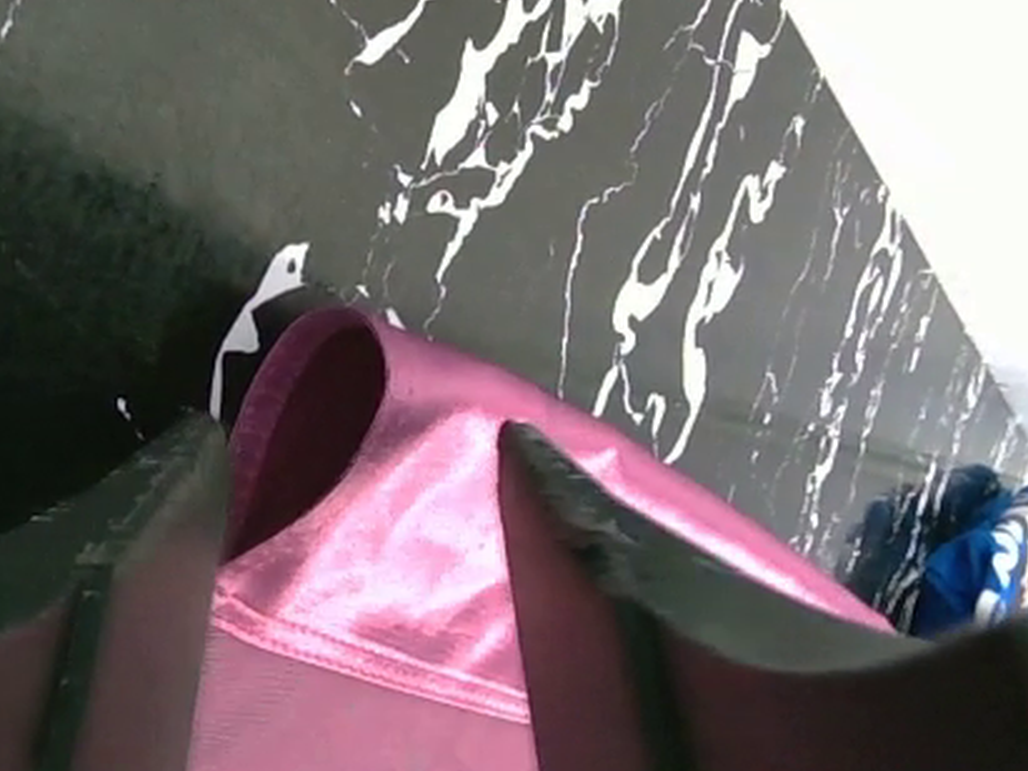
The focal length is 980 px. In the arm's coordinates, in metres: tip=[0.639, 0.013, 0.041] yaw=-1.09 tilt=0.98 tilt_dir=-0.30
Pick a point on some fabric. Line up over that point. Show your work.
Fabric: at (361, 767)
Where the gripper would land: (296, 414)
Error right in the image ≈ 0.024 m
Error up in the image ≈ -0.085 m
Image right, in the arm's axes = (cos(yaw), sin(yaw)) = (cos(-1.09), sin(-1.09)) = (0.462, -0.887)
Image up, in the arm's axes = (-sin(yaw), cos(yaw)) = (0.887, 0.462)
Move = error right × image right + error up × image up = 0.024 × (0.462, -0.887) + (-0.085) × (0.887, 0.462) = (-0.064, -0.061) m
New position = tip + move = (0.639, 0.013) + (-0.064, -0.061) = (0.575, -0.048) m
Distance to move = √((-0.064)² + (-0.061)²) = 0.088 m
Already lined up (within 0.02 m)? 0.088 ≥ 0.02, so no
